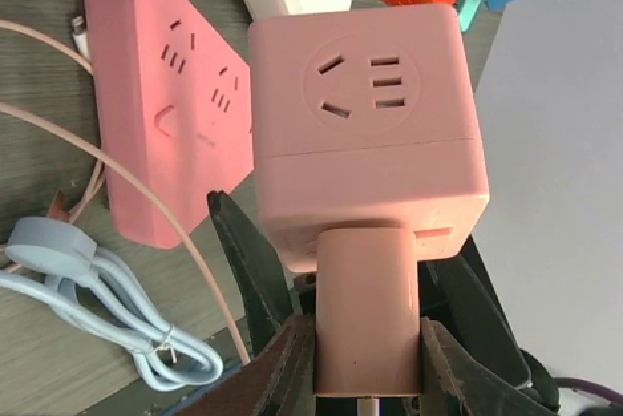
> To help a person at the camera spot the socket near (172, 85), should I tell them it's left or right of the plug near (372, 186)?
left
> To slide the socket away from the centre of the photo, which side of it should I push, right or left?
right
